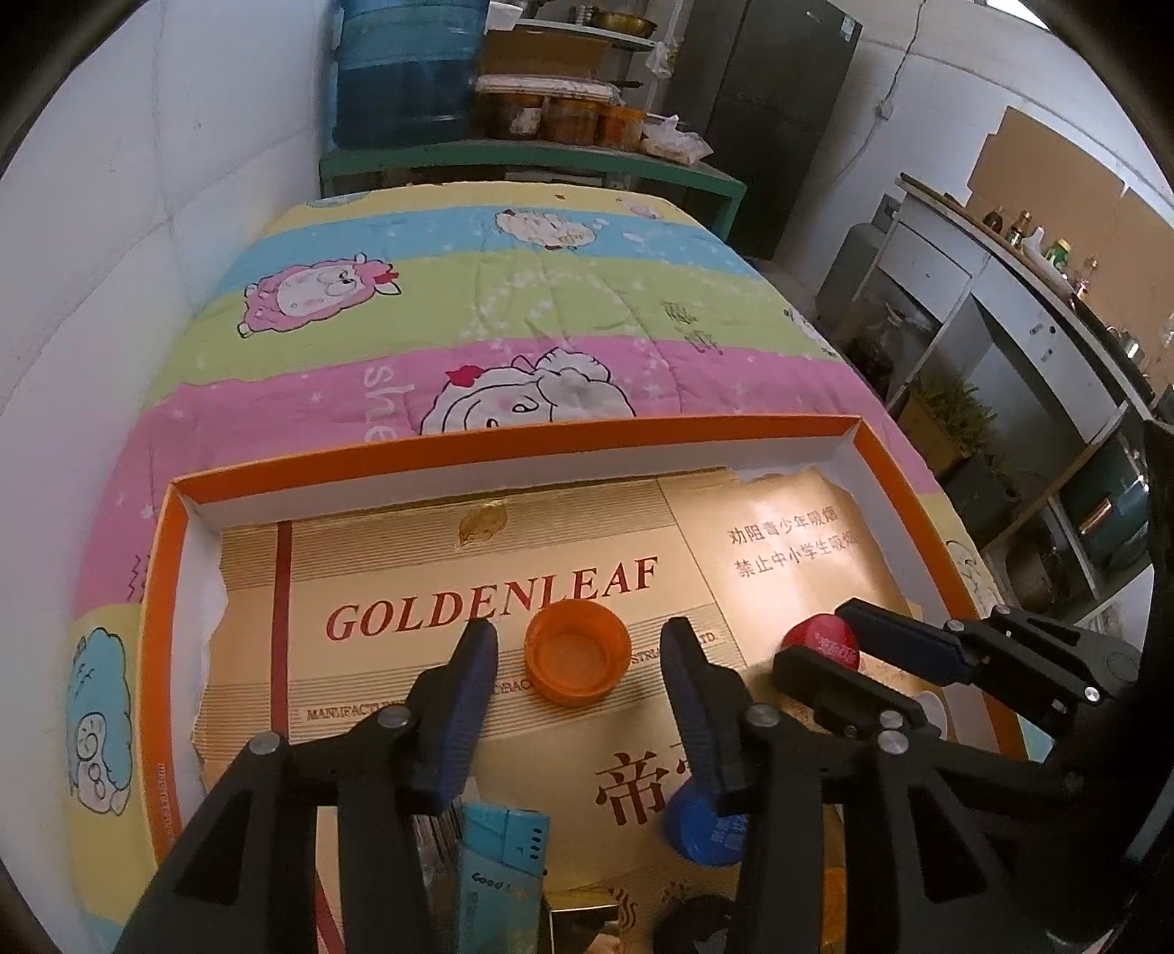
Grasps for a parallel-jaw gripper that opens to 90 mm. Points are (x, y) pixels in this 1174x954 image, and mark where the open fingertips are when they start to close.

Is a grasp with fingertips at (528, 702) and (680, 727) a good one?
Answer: No

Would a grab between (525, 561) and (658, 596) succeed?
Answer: No

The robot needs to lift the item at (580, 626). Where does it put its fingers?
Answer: [[495, 617], [650, 696]]

